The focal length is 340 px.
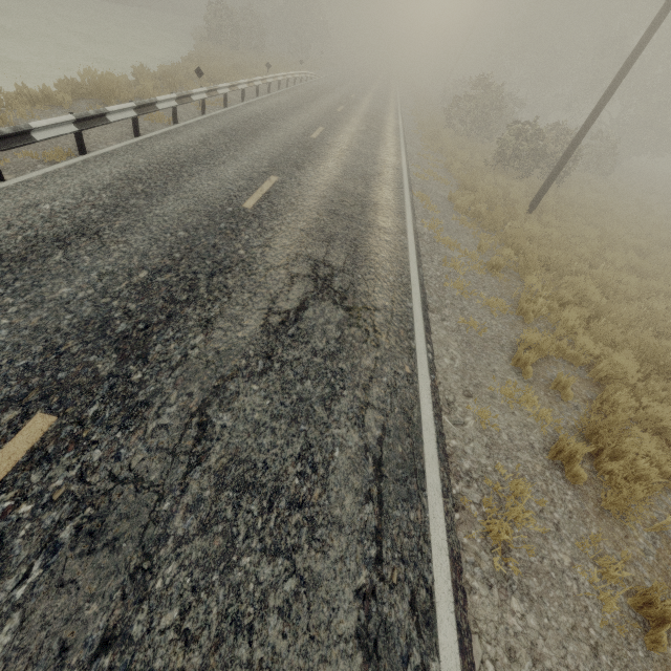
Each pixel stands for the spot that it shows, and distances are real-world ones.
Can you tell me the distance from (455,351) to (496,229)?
21.3ft

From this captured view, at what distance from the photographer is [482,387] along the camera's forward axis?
498 centimetres

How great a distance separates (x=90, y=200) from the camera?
573 cm

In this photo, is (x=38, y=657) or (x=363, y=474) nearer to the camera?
(x=38, y=657)

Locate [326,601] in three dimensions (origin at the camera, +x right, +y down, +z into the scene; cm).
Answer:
(-7, 197, 249)

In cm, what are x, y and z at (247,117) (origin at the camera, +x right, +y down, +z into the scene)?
(-327, -814, 1255)

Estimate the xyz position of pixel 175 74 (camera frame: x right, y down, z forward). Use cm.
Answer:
(-721, -1175, 1513)

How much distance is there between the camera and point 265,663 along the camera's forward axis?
2.17m

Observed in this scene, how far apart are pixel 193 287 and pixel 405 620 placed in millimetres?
4293

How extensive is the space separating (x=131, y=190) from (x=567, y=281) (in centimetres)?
1051

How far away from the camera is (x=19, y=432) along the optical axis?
2.77 m

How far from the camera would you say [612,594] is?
127 inches

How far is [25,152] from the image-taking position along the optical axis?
672 cm

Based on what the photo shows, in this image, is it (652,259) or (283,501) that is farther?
(652,259)

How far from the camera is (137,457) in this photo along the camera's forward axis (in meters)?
2.85

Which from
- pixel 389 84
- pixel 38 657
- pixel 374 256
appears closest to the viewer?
pixel 38 657

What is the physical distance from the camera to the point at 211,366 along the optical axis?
373 cm

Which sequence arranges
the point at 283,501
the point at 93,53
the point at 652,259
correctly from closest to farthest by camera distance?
the point at 283,501, the point at 652,259, the point at 93,53

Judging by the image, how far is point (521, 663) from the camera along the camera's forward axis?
267 cm

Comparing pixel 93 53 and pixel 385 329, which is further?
pixel 93 53

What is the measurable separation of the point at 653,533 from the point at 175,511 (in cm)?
513
